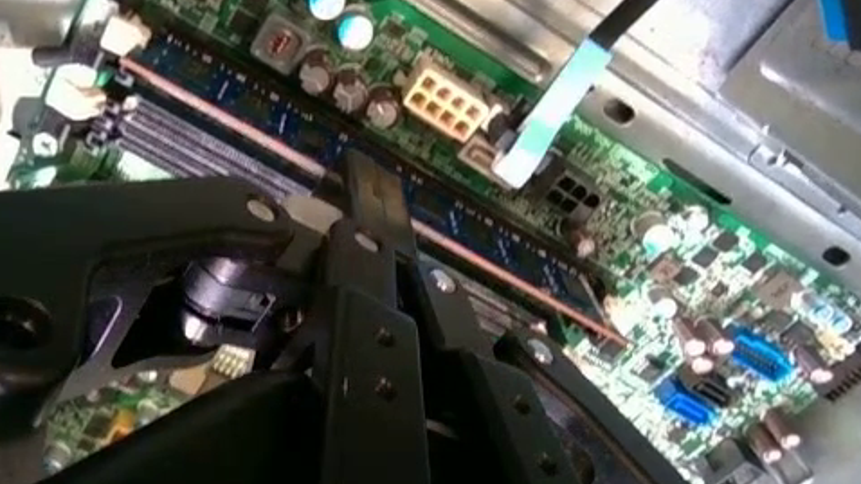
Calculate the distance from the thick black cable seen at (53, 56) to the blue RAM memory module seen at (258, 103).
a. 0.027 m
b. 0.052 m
b
